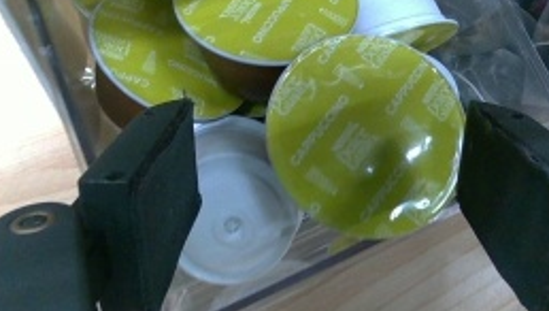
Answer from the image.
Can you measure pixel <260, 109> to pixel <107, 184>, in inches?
Around 3.3 in
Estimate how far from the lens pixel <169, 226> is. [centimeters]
Around 8.8 cm
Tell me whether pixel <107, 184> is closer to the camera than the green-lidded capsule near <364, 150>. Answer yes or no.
Yes
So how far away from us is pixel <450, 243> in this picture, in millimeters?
Around 193 mm
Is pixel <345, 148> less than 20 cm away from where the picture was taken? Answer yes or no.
Yes
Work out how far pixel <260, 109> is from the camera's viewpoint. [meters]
Around 0.151 m
